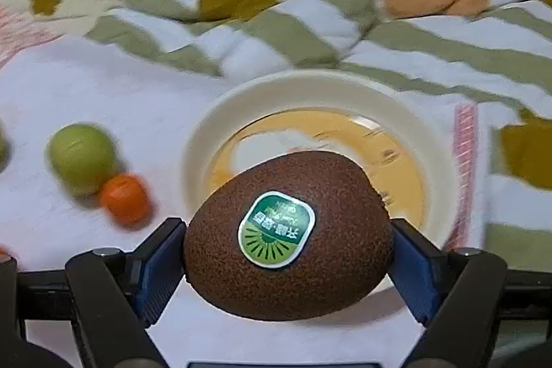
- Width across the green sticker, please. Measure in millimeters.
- 16 mm.
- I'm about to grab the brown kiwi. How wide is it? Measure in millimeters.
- 55 mm.
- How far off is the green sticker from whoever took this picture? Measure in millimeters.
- 119 mm.
